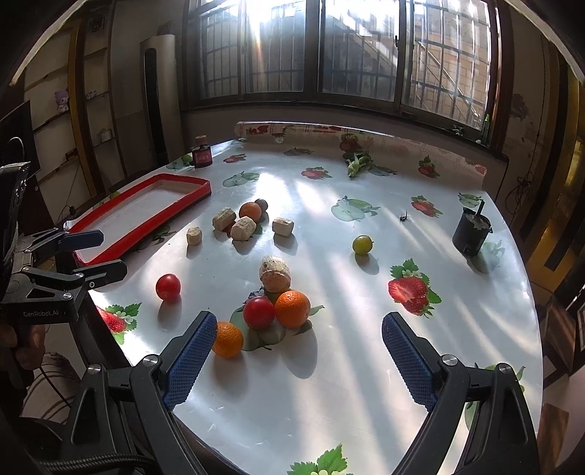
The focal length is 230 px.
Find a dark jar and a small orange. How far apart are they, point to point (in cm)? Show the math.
Dark jar: at (202, 152), depth ≈ 55.5 cm
Small orange: at (293, 306), depth ≈ 20.2 cm
Offset across the image ≈ 42.7 cm
Depth offset = 55.5 - 20.2 = 35.3 cm
Straight-line distance = sqrt(offset across the image^2 + depth offset^2) = sqrt(42.7^2 + 35.3^2) = 55.4 cm
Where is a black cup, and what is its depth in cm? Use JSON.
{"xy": [474, 226], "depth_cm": 27.8}
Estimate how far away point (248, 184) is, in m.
0.472
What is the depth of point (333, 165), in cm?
57.6
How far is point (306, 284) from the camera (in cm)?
26.4
